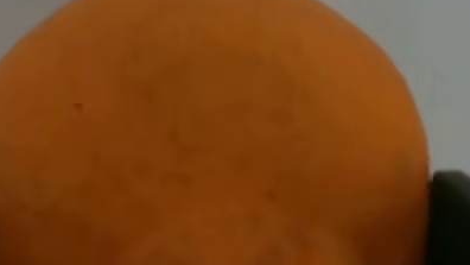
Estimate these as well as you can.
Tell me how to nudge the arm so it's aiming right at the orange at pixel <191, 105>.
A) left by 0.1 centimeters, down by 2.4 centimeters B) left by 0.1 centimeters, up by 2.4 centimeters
B
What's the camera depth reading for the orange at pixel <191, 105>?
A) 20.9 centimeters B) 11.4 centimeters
B
